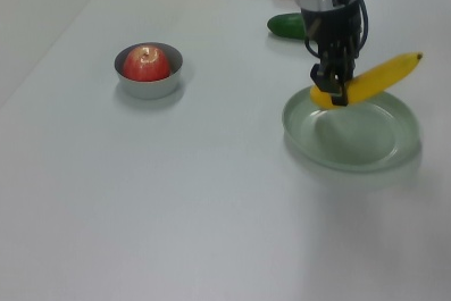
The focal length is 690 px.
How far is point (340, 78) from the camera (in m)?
0.957
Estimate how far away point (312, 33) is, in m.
0.918
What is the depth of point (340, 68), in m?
0.955
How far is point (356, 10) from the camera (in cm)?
89.8
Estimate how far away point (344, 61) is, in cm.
94.4
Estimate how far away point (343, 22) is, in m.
0.891
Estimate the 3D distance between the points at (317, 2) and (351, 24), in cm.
6.4
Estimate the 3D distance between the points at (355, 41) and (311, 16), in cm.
12.7
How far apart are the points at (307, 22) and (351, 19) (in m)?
0.056
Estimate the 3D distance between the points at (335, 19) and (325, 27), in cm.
1.8
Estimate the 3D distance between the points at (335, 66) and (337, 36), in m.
0.060
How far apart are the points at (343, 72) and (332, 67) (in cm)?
2.0
